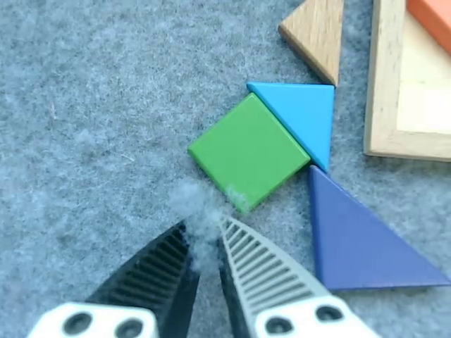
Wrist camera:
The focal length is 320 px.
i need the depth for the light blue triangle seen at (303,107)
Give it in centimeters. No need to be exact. 12 cm.
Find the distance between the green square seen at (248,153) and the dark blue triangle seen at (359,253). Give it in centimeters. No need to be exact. 5 cm.
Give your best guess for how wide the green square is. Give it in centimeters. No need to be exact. 3 cm.
